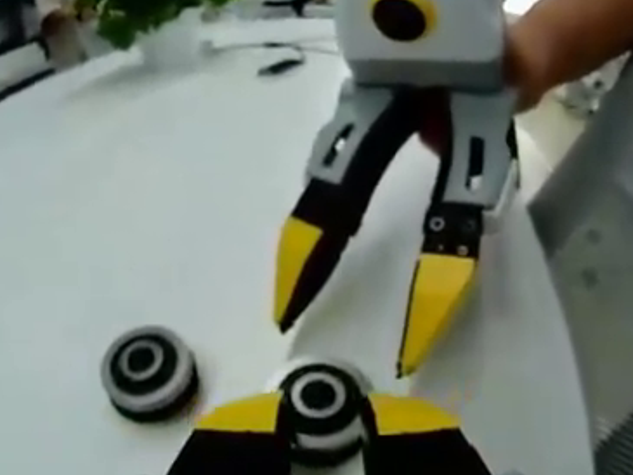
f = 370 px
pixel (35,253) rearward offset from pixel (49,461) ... 109 millimeters.
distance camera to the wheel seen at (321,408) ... 124 millimeters.
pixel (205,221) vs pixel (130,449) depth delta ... 126 millimeters.
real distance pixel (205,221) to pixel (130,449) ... 161 millimeters.
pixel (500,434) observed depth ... 127 millimeters.
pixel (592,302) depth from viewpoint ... 185 millimeters.
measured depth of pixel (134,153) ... 342 millimeters.
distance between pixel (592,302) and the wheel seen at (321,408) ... 184 millimeters.
